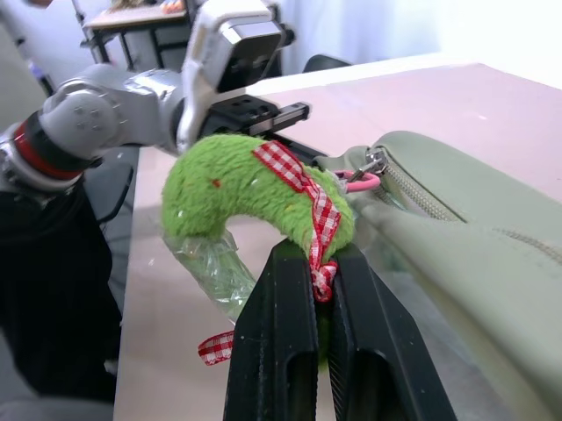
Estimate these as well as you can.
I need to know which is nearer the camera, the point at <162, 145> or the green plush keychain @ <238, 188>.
the green plush keychain @ <238, 188>
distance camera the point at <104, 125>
approx. 25 centimeters
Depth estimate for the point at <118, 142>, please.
approx. 26 centimeters
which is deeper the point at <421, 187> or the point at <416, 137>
the point at <416, 137>
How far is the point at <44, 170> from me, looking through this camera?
approx. 27 centimeters
